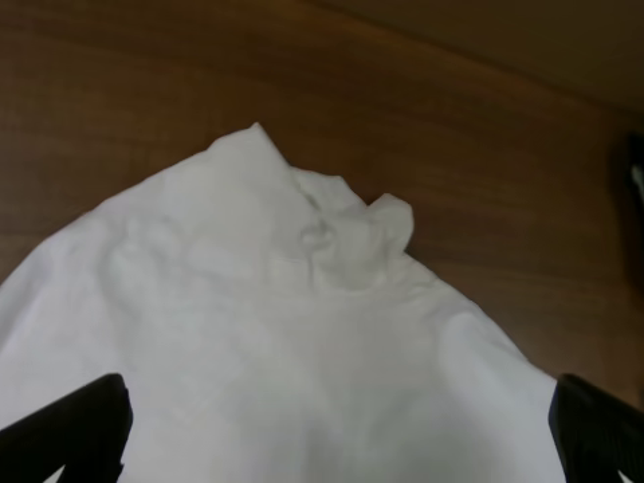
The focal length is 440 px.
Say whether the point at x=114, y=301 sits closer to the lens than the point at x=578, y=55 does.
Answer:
yes
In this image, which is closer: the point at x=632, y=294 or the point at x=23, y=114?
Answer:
the point at x=23, y=114
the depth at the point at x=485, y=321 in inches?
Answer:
14.6 inches
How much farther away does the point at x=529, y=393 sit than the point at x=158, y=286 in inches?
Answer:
3.1 inches
